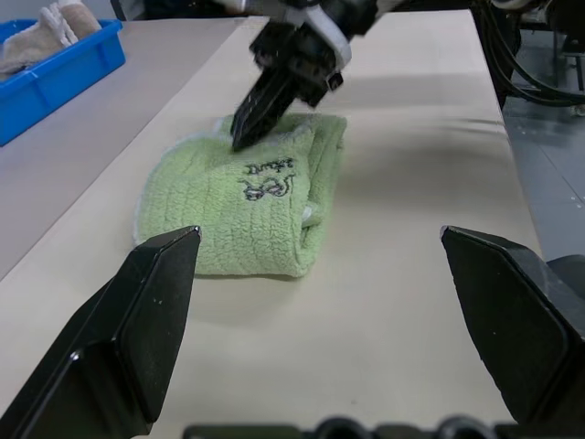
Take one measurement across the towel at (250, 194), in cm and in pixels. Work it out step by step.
True size ≈ 14.2 cm
Endpoints: (142, 192), (332, 196)
Size in the image = √((332 - 142)² + (196 - 192)²) = 190 px
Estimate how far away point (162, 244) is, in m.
0.080
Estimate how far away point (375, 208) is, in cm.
28.8
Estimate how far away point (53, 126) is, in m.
0.459
